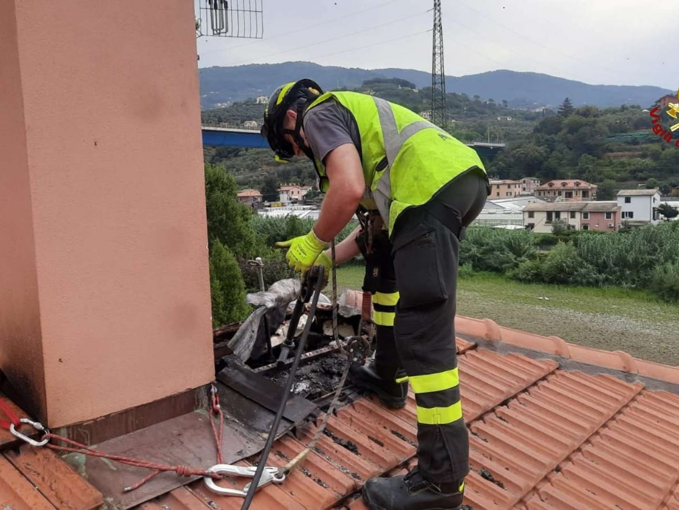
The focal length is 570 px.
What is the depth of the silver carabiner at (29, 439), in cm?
178.5
